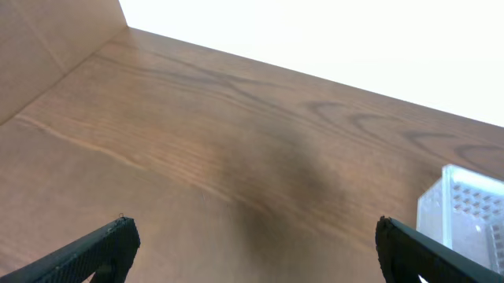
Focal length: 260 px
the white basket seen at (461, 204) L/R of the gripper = Right.
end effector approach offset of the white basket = 236 mm.
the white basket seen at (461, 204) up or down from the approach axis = Down.
